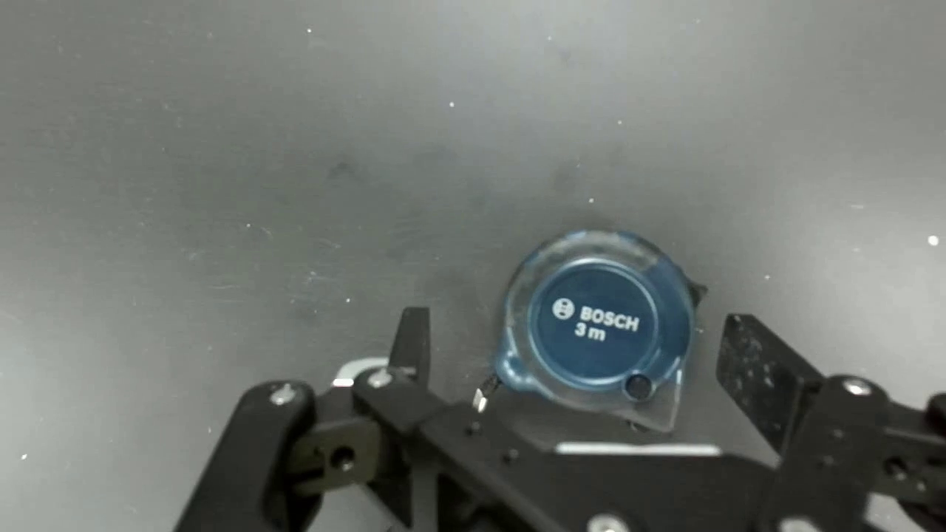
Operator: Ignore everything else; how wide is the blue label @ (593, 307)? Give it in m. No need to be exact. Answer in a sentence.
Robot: The true width of the blue label @ (593, 307) is 0.04 m.
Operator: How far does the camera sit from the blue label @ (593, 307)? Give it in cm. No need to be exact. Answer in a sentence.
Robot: In camera coordinates, the blue label @ (593, 307) has a depth of 17 cm.
